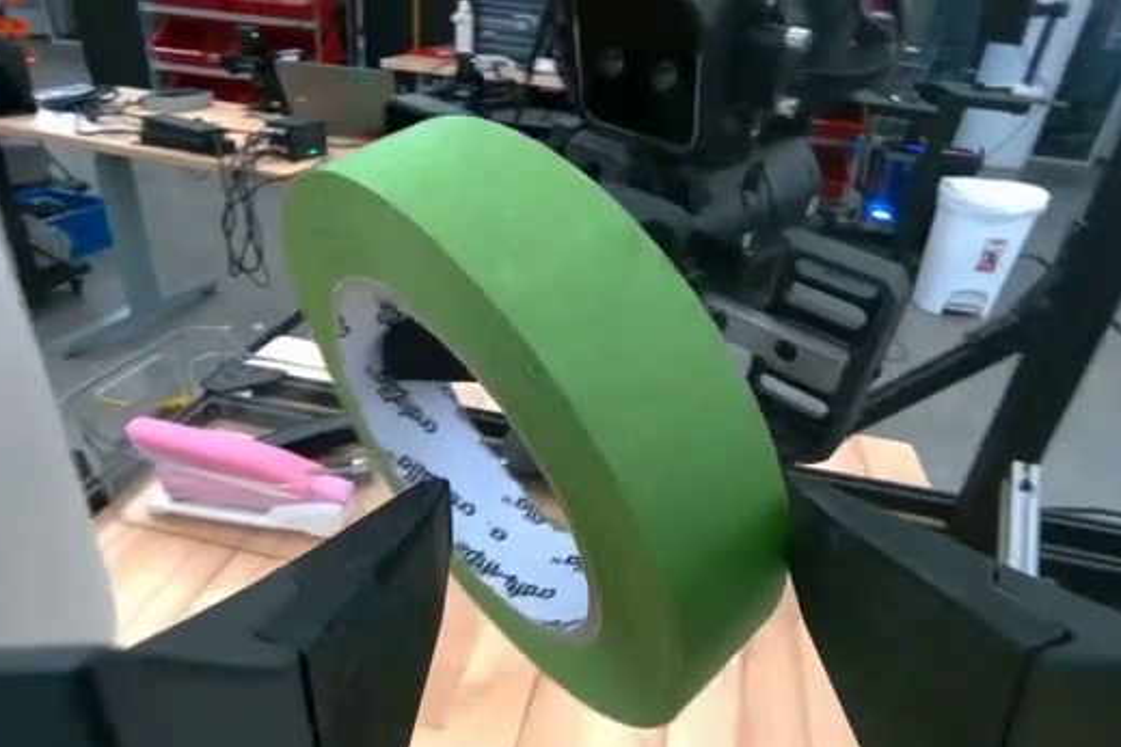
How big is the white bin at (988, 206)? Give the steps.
True span ~ 67.1 cm
Edges: (966, 311), (997, 179)
Span in the image = sqrt((997 - 966)**2 + (311 - 179)**2) = 136 px
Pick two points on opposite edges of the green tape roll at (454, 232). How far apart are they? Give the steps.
True span ~ 9.4 cm
Edges: (374, 144), (727, 657)
Span in the image = sqrt((727 - 374)**2 + (657 - 144)**2) = 623 px
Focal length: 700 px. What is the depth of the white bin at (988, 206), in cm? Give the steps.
Distance = focal length * true span / span in the image = 700 * 67.1 / 136 = 345.4 cm
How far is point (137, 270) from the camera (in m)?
2.753
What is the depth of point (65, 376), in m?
2.443
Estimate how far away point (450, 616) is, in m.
0.519
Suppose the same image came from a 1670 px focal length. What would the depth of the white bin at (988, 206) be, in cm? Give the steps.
Distance = focal length * true span / span in the image = 1670 * 67.1 / 136 = 823.9 cm
